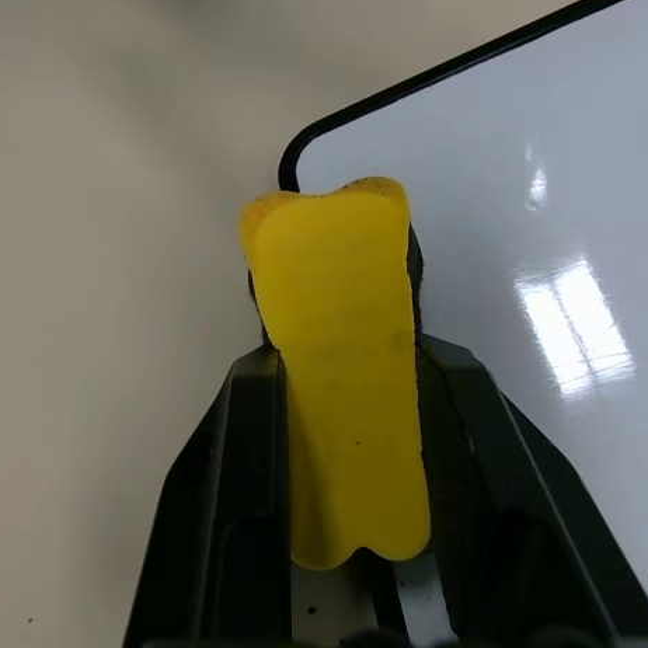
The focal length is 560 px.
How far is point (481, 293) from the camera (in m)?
0.107
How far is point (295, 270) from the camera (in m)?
0.097
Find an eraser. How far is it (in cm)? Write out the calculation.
Location: (342, 355)
Endpoints: (321, 193), (365, 547)
Size in the image = sqrt((365 - 321)^2 + (547 - 193)^2) = 357 px
Real size: about 6.0 cm
Distance = focal length * real size / size in the image = 560 * 6.0 / 357 = 9.4 cm
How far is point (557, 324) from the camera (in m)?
0.101
